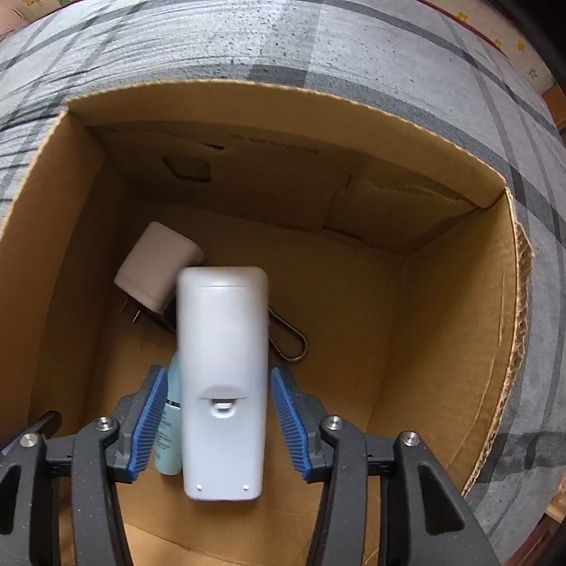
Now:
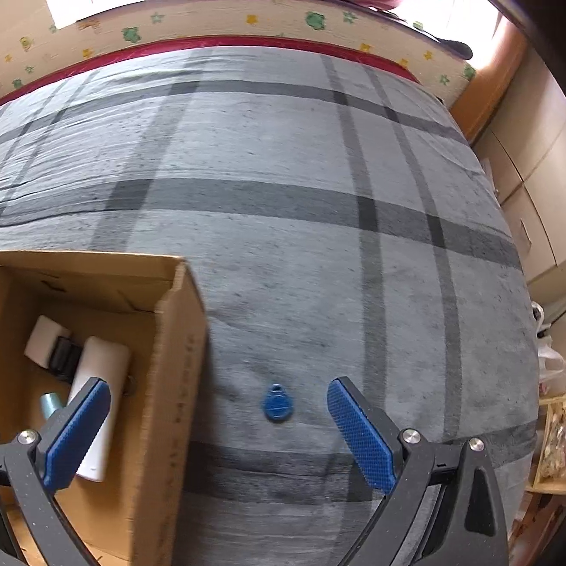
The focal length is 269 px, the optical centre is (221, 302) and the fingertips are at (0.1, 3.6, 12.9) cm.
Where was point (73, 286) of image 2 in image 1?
[230, 169]
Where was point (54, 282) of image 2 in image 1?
[192, 159]
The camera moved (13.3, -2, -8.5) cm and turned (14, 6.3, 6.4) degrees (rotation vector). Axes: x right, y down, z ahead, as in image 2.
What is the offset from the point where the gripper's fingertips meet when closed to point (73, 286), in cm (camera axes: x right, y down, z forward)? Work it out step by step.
In image 1: (230, 169)
Lens distortion: too large to triangulate
Depth by eye ≈ 22.7 cm
Right of the camera ≈ -14.0 cm
Down from the camera ≈ -1.5 cm
From the fingertips = (right, down, depth) - fingertips = (-14.0, -1.5, 22.7) - (0.1, 3.6, 12.9) = (-14.1, -5.1, 9.8) cm
Between the fingers? no
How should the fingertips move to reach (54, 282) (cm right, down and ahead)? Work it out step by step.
In image 1: (192, 159)
Lens distortion: too large to triangulate
Depth by eye ≈ 22.7 cm
Right of the camera ≈ -16.3 cm
Down from the camera ≈ -1.9 cm
From the fingertips = (right, down, depth) - fingertips = (-16.3, -1.9, 22.7) - (0.1, 3.6, 12.9) = (-16.4, -5.5, 9.8) cm
Between the fingers? no
